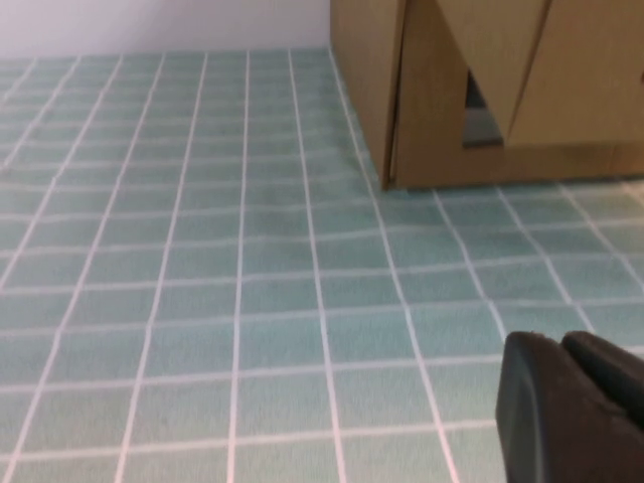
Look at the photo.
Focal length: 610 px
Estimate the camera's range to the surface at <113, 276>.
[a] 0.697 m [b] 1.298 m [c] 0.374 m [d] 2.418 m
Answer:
[c]
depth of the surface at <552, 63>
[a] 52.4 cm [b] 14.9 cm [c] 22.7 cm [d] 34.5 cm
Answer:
[c]
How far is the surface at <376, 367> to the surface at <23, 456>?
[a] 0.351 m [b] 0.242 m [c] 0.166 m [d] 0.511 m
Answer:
[c]
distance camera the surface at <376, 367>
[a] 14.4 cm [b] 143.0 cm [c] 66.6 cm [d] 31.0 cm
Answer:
[d]
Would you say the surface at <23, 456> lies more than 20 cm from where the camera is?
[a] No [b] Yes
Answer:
[b]
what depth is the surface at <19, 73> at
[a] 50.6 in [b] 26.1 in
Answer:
[b]
